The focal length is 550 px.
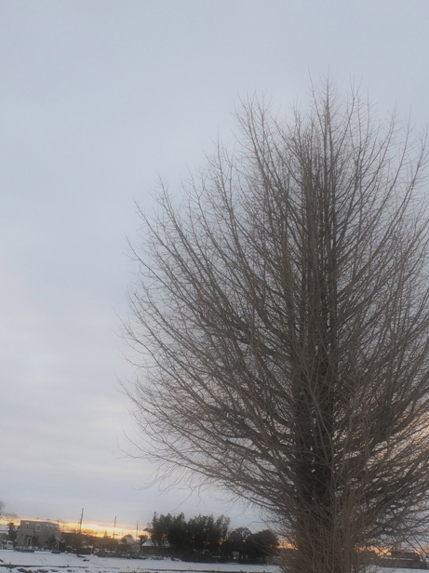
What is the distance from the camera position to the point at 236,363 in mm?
7369

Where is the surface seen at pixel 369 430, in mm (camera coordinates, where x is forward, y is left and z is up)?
(6703, -1904, -1766)

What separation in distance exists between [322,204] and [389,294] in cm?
184

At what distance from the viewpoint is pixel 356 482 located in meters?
6.76

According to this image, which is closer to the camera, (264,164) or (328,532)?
(328,532)

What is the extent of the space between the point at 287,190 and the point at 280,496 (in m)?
4.48

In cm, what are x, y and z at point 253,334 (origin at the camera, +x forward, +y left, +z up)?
(747, -53, -66)

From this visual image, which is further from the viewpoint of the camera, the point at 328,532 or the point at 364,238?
the point at 364,238

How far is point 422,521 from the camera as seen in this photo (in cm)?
741

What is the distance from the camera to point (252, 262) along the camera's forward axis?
841 centimetres

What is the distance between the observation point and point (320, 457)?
24.4 feet

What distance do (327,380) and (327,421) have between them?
22.7 inches

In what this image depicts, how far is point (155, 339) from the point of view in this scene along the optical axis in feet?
27.3

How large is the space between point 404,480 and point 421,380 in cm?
133

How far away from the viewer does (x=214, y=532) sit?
208 ft

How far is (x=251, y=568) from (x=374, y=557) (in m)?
62.6

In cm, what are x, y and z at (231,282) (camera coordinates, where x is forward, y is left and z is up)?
(819, -25, 5)

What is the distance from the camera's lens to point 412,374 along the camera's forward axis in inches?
272

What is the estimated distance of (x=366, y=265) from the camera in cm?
787

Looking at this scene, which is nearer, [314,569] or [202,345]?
[314,569]

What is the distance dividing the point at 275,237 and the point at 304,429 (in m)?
2.76
